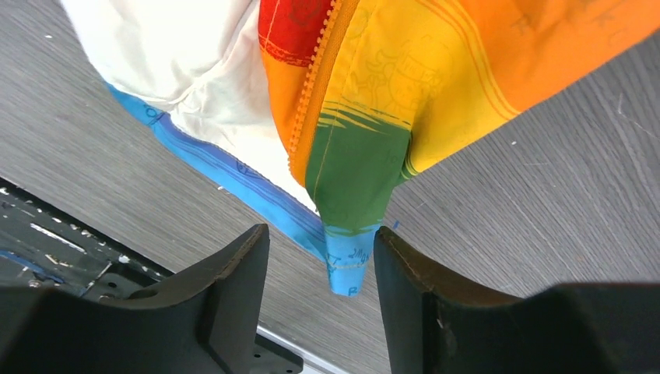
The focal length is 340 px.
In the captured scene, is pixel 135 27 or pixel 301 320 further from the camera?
pixel 301 320

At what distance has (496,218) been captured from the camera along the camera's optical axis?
0.22 m

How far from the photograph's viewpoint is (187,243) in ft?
0.79

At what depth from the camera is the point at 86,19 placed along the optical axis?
0.12 meters

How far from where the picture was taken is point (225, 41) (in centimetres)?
12.1

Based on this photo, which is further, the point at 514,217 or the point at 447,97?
the point at 514,217

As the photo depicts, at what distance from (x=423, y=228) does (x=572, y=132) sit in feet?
0.33

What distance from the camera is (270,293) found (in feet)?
0.89

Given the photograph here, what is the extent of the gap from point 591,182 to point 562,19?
14.3 centimetres

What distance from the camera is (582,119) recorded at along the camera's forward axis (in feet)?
0.59

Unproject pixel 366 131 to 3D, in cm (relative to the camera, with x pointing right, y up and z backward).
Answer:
(1.8, 2.7, -15.0)

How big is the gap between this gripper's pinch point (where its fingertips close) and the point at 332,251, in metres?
0.02

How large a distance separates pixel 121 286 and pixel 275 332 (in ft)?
0.44

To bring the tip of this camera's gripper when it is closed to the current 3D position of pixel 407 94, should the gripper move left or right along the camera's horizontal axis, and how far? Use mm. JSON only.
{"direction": "right", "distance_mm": 41}

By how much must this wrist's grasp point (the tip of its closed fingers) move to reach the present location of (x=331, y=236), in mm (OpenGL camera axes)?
(5, -3, -11)

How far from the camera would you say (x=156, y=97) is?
0.15m

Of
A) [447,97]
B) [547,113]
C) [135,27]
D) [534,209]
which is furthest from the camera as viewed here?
[534,209]

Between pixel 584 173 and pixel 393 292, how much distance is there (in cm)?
16.9

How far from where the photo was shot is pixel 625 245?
0.771 ft

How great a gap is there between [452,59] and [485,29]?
0.02 meters

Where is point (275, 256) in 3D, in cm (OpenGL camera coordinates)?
(-3.7, -4.8, -24.6)

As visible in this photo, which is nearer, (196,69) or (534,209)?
(196,69)

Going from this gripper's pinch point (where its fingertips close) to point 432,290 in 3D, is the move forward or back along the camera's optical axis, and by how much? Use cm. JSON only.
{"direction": "back", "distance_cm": 7.3}

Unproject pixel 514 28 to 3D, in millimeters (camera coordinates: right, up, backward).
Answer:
(65, 56, -115)

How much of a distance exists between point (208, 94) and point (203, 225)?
0.367ft

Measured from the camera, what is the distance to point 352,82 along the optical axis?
14.1 centimetres

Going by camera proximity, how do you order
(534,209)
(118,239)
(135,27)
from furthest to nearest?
(118,239) > (534,209) > (135,27)
